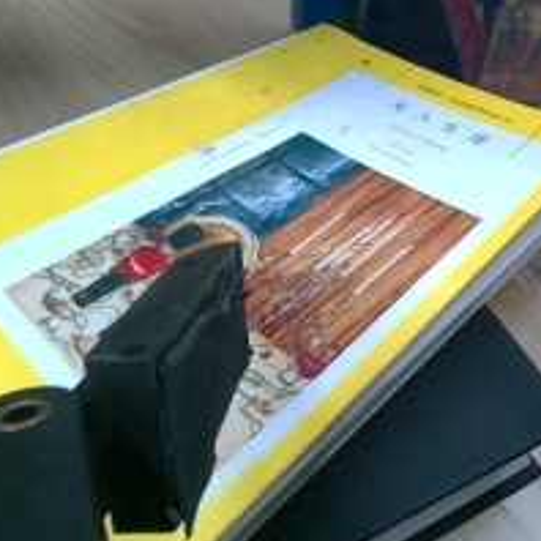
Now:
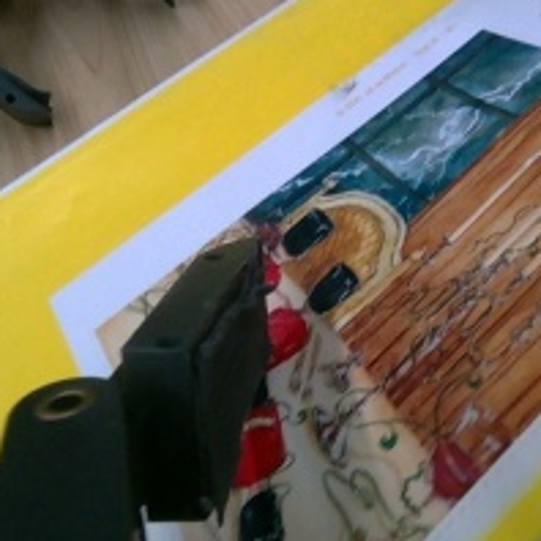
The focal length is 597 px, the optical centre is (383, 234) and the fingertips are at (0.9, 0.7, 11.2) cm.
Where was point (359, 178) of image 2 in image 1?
[222, 207]
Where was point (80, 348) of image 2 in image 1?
out of view
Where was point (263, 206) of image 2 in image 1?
[149, 216]
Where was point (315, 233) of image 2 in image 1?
[192, 237]
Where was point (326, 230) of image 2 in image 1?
[200, 236]
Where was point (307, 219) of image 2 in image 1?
[185, 228]
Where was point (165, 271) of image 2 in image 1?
[67, 253]
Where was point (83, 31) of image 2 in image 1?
out of view
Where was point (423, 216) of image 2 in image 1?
[270, 237]
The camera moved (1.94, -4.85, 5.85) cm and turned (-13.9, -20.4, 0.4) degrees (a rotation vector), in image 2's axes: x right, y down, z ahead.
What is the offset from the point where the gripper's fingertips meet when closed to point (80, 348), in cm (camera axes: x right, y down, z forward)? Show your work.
Same point in image 1: out of view, so can't triangulate
Estimated depth ≈ 12.1 cm
Right of the camera = (x - centre x) × depth / focal length = (80 - 383) × 12.1 / 597 = -6.1 cm
Down from the camera = (y - centre y) × depth / focal length = (348 - 234) × 12.1 / 597 = 2.3 cm
From the fingertips = (right, down, depth) - fingertips = (-6.1, 2.3, 12.1) - (0.9, 0.7, 11.2) = (-7.0, 1.6, 0.9) cm
Between the fingers? no
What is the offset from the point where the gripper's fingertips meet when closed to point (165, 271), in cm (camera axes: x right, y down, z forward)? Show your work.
Same point in image 1: (67, 253)
Lens distortion: small
Corrected for the turn = (67, 253) rotated by (13.9, 20.4, -0.4) degrees = (301, 112)
Shift in y = 112 - 271 = -159 px
Pixels from centre = 112 - 234 = -122 px
Depth = (focal length × move down - pixels from centre × move ahead) / shift = (597 × (-4.85) - (-122) × 5.85) / (-159) = (-2895.45 - (-713.7)) / (-159) = -2181.75 / (-159) = 13.7 cm
Right of the camera = (x - centre x) × depth / focal length = (165 - 383) × 13.7 / 597 = -5.0 cm
Down from the camera = (y - centre y) × depth / focal length = (271 - 234) × 13.7 / 597 = 0.8 cm
From the fingertips = (right, down, depth) - fingertips = (-5.0, 0.8, 13.7) - (0.9, 0.7, 11.2) = (-5.9, 0.1, 2.5) cm
Between the fingers? no
